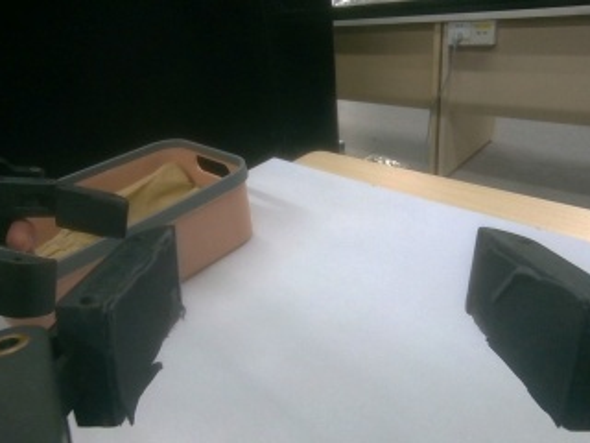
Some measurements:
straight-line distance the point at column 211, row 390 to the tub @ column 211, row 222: 17.0 cm
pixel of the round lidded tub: Not visible
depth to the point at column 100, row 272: 7.4 cm
